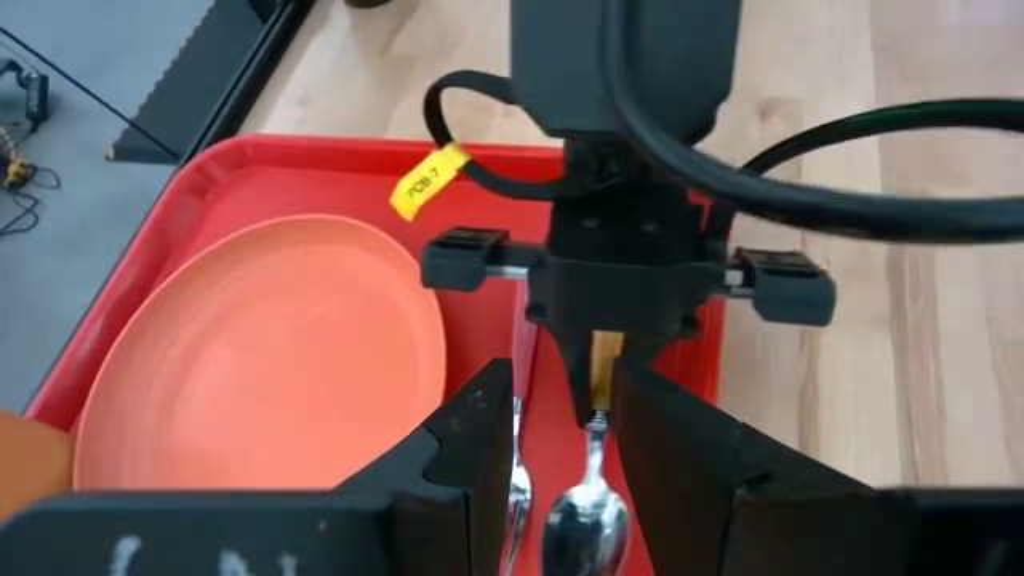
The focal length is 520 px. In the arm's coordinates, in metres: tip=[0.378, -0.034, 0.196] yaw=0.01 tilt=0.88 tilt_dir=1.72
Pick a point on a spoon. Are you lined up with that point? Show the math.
Spoon: at (588, 519)
Spot straight below the gripper: (597, 504)
Gap right in the image ~ -0.005 m
Gap up in the image ~ -0.007 m
Image right, in the arm's axes = (cos(yaw), sin(yaw)) = (cos(0.01), sin(0.01)) = (1.000, 0.010)
Image up, in the arm's axes = (-sin(yaw), cos(yaw)) = (-0.010, 1.000)
Move = gap right * image right + gap up * image up = -0.005 * (1.000, 0.010) + (-0.007) * (-0.010, 1.000) = (-0.005, -0.007) m
Goal = tip + move = (0.378, -0.034) + (-0.005, -0.007) = (0.373, -0.041) m
Distance to move = sqrt((-0.005)**2 + (-0.007)**2) = 0.009 m
Lined up (within 0.02 m)? 0.009 < 0.02, so yes
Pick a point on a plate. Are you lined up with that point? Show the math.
Plate: at (272, 375)
Spot straight below the gripper: (597, 504)
Gap right in the image ~ -0.222 m
Gap up in the image ~ 0.094 m
Image right, in the arm's axes = (cos(yaw), sin(yaw)) = (cos(0.01), sin(0.01)) = (1.000, 0.010)
Image up, in the arm's axes = (-sin(yaw), cos(yaw)) = (-0.010, 1.000)
Move = gap right * image right + gap up * image up = -0.222 * (1.000, 0.010) + 0.094 * (-0.010, 1.000) = (-0.223, 0.092) m
Goal = tip + move = (0.378, -0.034) + (-0.223, 0.092) = (0.155, 0.058) m
Distance to move = sqrt((-0.223)**2 + 0.092**2) = 0.241 m
Lined up (within 0.02 m)? 0.241 >= 0.02, so no
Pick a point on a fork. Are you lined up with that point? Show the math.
Fork: at (524, 365)
Spot straight below the gripper: (597, 504)
Gap right in the image ~ -0.040 m
Gap up in the image ~ 0.085 m
Image right, in the arm's axes = (cos(yaw), sin(yaw)) = (cos(0.01), sin(0.01)) = (1.000, 0.010)
Image up, in the arm's axes = (-sin(yaw), cos(yaw)) = (-0.010, 1.000)
Move = gap right * image right + gap up * image up = -0.040 * (1.000, 0.010) + 0.085 * (-0.010, 1.000) = (-0.041, 0.085) m
Goal = tip + move = (0.378, -0.034) + (-0.041, 0.085) = (0.337, 0.051) m
Distance to move = sqrt((-0.041)**2 + 0.085**2) = 0.094 m
Lined up (within 0.02 m)? 0.094 >= 0.02, so no
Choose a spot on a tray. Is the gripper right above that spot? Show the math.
Tray: at (261, 178)
Spot straight below the gripper: (597, 504)
Gap right in the image ~ -0.273 m
Gap up in the image ~ 0.279 m
Image right, in the arm's axes = (cos(yaw), sin(yaw)) = (cos(0.01), sin(0.01)) = (1.000, 0.010)
Image up, in the arm's axes = (-sin(yaw), cos(yaw)) = (-0.010, 1.000)
Move = gap right * image right + gap up * image up = -0.273 * (1.000, 0.010) + 0.279 * (-0.010, 1.000) = (-0.276, 0.276) m
Goal = tip + move = (0.378, -0.034) + (-0.276, 0.276) = (0.102, 0.242) m
Distance to move = sqrt((-0.276)**2 + 0.276**2) = 0.390 m
Lined up (within 0.02 m)? 0.390 >= 0.02, so no
